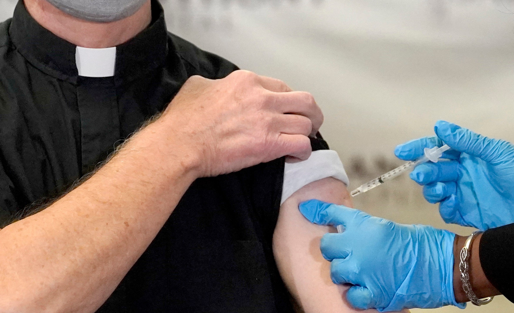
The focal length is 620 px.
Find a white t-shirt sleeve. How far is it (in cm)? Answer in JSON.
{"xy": [312, 171], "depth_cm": 55.8}
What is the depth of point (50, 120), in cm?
52.1
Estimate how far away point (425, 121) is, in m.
0.744
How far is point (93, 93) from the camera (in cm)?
53.3
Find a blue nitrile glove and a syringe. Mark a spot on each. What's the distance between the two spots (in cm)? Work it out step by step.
Blue nitrile glove: at (386, 260), depth ≈ 52.9 cm
Syringe: at (401, 169), depth ≈ 58.6 cm
Gap across the image ≈ 8.1 cm
Depth gap = 58.6 - 52.9 = 5.7 cm
Straight-line distance = √(gap across the image² + depth gap²) = √(8.1² + 5.7²) = 9.9 cm
